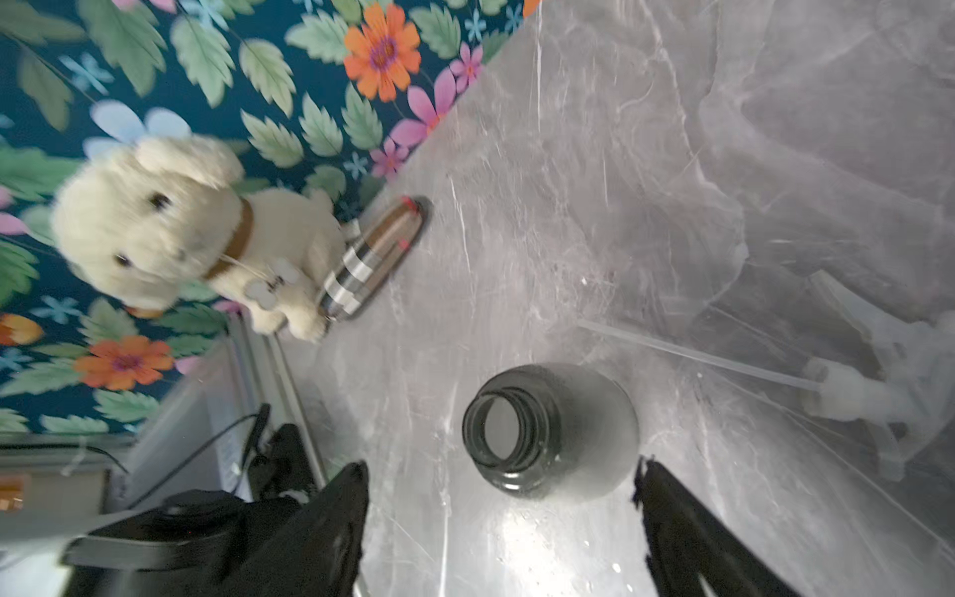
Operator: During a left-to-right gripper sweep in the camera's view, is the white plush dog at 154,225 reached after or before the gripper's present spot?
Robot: Before.
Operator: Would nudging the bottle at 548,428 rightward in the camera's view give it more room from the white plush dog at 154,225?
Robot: Yes.
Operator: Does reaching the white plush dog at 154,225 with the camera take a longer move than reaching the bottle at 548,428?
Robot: Yes.
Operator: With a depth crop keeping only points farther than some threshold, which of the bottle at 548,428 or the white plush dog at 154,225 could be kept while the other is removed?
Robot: The white plush dog.
